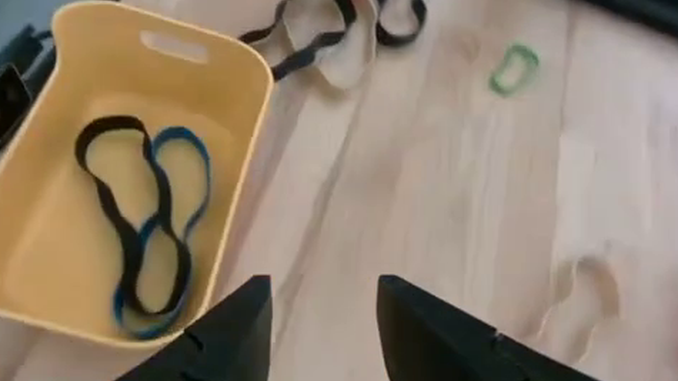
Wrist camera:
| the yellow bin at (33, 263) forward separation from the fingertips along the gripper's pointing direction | 161 mm |
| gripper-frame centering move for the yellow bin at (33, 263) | 164 mm left / 74 mm down |
